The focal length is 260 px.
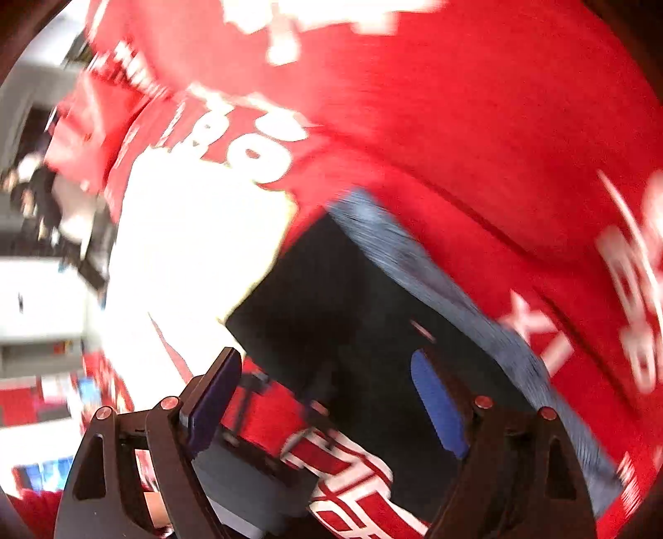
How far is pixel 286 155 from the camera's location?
1.056ft

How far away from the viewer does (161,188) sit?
1.454ft

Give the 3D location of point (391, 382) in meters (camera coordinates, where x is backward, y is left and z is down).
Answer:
(-0.245, -0.068, 0.106)

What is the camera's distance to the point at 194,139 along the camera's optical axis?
1.390 feet

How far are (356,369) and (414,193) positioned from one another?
0.20 metres

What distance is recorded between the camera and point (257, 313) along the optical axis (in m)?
0.27

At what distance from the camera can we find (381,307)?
25.4 centimetres

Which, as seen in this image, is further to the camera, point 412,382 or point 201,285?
point 201,285

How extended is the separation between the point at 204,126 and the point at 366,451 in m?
0.63

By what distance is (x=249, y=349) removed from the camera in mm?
257

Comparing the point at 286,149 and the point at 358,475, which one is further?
the point at 286,149

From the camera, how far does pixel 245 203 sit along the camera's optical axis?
333mm

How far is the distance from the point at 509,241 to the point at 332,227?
19.6cm

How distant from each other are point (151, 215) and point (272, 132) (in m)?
0.34

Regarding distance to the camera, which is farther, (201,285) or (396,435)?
(201,285)

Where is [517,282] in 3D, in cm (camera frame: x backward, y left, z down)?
(-21.7, -20.5, 0.2)

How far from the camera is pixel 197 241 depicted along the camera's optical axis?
14.55 inches
